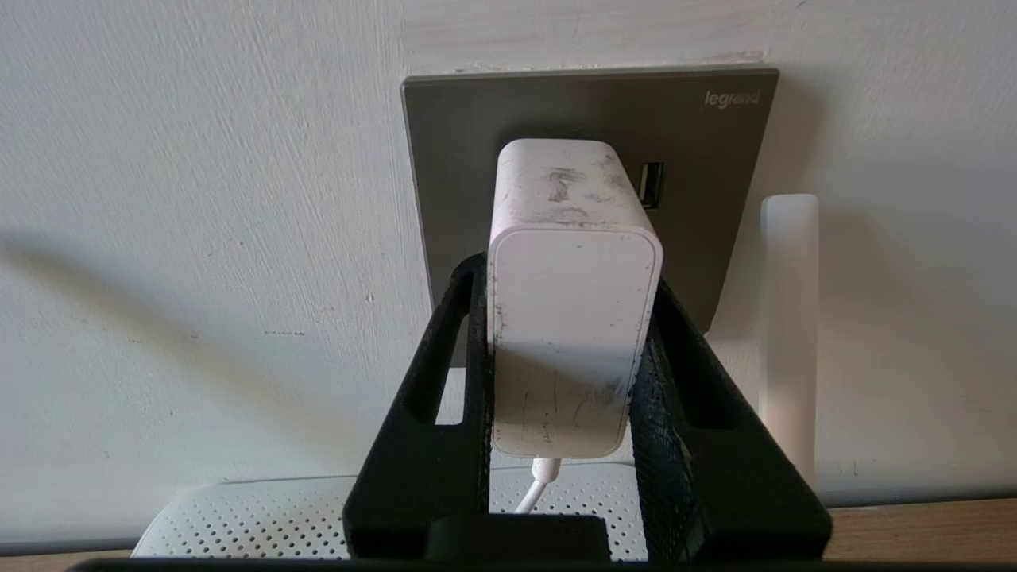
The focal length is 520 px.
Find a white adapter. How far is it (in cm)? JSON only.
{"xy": [574, 309], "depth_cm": 9.5}
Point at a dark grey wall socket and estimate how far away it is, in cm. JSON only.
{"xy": [477, 143], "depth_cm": 12.8}
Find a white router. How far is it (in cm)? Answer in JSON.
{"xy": [238, 516], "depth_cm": 20.8}
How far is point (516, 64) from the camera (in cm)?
12.6
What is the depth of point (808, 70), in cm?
12.8
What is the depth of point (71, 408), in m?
0.194
